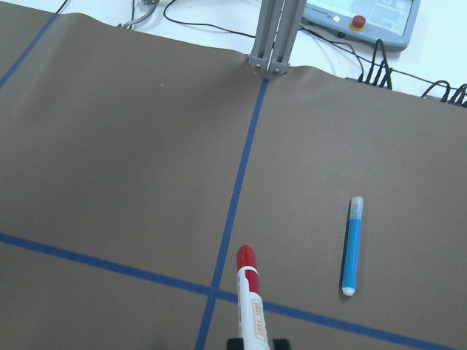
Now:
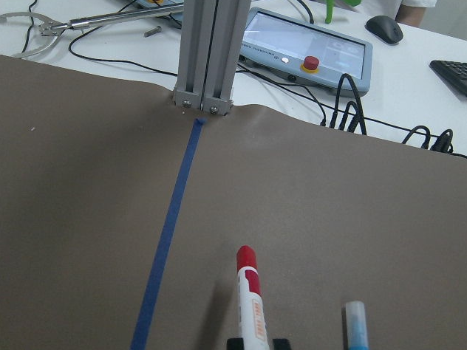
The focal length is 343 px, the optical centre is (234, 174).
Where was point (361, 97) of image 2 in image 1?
[401, 52]
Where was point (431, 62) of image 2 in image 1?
out of view
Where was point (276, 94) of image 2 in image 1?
[326, 49]
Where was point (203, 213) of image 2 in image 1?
[268, 141]
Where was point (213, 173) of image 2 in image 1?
[275, 116]
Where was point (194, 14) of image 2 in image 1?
[267, 9]
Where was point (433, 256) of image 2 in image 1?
[419, 175]
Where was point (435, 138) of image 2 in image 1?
[454, 90]
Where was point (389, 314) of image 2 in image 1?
[380, 205]
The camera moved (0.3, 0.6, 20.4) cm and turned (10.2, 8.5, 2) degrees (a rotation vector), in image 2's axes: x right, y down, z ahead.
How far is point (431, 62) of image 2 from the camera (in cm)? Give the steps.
In image 1: out of view, so can't triangulate
Estimated depth ≈ 85.7 cm
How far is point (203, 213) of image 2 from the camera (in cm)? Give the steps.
In image 1: (268, 141)
Lens distortion: small
Corrected for the turn = (268, 141) rotated by (-10.2, -8.5, -2) degrees = (217, 202)
Disparity in x = 217 - 203 = 14 px
Pixels from centre = 217 - 234 = -17 px
Depth = (focal length × move right - pixels from centre × move ahead) / disparity = (343 × 0.3 - (-17) × 20.4) / 14 = (102.9 - (-346.8)) / 14 = 449.7 / 14 = 32.1 cm
